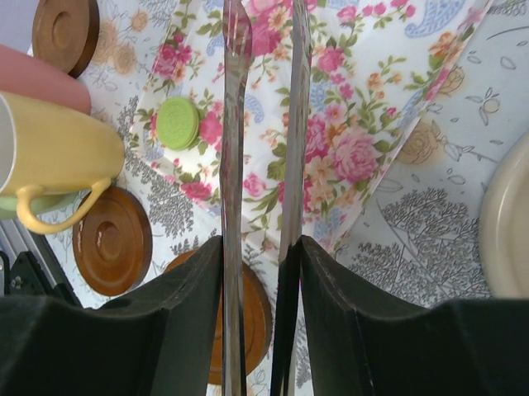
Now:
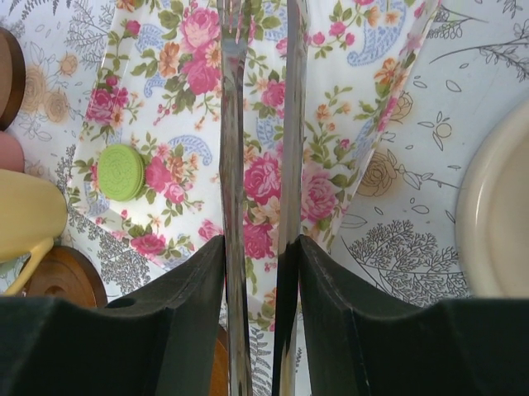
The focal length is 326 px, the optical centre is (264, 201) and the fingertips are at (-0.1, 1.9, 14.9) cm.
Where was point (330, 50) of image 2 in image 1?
[389, 21]
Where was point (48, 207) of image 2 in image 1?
[106, 150]
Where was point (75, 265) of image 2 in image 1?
[128, 204]
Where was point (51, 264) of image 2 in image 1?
[107, 202]
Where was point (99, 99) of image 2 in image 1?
[165, 54]
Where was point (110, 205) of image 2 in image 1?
[164, 153]
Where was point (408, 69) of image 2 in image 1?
[465, 42]
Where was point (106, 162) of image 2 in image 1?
[165, 112]
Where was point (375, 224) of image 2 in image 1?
[410, 190]
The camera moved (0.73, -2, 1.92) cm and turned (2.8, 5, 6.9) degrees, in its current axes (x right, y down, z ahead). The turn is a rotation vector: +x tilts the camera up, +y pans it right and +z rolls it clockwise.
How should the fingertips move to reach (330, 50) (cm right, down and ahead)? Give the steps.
Match in image 1: (389, 21)
Lens distortion: small, but the parallax is too slight for a reliable depth
Estimated depth ~ 19.1 cm
Right of the camera = (x - centre x) * depth / focal length = (330 - 264) * 19.1 / 326 = 3.9 cm
Down from the camera = (y - centre y) * depth / focal length = (50 - 201) * 19.1 / 326 = -8.8 cm
From the fingertips = (right, down, depth) - fingertips = (3.9, -8.8, 19.1) - (-0.1, 1.9, 14.9) = (4.0, -10.7, 4.2) cm
Between the fingers? no
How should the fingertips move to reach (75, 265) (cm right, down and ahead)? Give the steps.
Match in image 1: (128, 204)
Lens distortion: small
With the camera's turn undone = (128, 204) rotated by (-2.8, -5, -6.9) degrees = (95, 239)
Parallax in y = 239 - 265 = -26 px
Pixels from centre = 239 - 201 = 38 px
Depth = (focal length * move down - pixels from centre * move ahead) / parallax = (326 * (-2) - 38 * 1.92) / (-26) = (-652 - 72.96) / (-26) = -724.96 / (-26) = 27.9 cm
Right of the camera ~ -16.4 cm
Down from the camera ~ 5.5 cm
From the fingertips = (right, down, depth) - fingertips = (-16.4, 5.5, 27.9) - (-0.1, 1.9, 14.9) = (-16.3, 3.6, 13.0) cm
Between the fingers? no
